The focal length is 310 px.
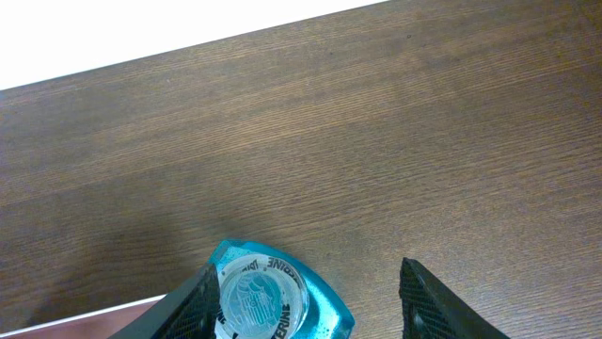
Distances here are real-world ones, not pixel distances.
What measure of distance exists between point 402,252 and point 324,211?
0.076 metres

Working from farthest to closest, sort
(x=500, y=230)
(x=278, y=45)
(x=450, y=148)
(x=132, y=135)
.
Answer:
(x=278, y=45) > (x=132, y=135) > (x=450, y=148) > (x=500, y=230)

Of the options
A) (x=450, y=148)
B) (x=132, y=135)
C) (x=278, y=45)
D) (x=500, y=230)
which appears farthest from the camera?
(x=278, y=45)

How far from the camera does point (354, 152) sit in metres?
0.302

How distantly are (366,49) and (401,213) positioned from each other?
188 millimetres

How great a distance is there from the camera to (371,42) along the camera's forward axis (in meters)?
0.346

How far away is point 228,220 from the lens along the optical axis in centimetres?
28.6

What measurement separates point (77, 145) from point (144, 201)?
0.350 ft

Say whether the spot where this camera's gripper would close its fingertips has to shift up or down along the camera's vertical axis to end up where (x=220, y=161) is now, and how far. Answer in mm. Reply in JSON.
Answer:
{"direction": "up", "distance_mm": 42}

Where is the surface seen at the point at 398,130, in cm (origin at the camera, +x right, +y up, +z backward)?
(10.0, 3.8, -30.7)

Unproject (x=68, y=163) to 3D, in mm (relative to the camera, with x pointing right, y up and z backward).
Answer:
(-241, 5, -317)

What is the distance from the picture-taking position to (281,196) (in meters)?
0.291

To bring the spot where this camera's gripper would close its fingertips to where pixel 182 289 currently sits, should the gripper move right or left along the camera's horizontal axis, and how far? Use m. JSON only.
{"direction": "left", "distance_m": 0.028}

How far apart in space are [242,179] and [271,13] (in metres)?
0.195

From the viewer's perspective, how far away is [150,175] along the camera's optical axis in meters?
0.307

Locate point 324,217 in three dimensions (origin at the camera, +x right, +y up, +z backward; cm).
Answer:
(2.4, -4.5, -28.1)

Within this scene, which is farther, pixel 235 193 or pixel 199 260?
pixel 235 193

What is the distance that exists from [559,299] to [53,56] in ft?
1.771

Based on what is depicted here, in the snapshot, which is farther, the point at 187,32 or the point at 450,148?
the point at 187,32

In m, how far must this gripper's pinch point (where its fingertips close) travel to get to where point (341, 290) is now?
0.182

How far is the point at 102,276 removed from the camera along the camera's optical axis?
275 millimetres

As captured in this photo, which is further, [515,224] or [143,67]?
[143,67]

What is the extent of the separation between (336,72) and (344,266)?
20.2cm

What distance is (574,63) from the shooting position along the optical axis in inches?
12.64

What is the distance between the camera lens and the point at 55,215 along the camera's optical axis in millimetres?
298

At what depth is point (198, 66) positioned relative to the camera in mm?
350

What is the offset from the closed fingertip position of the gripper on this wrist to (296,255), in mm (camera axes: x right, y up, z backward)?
(-1, -42, -176)
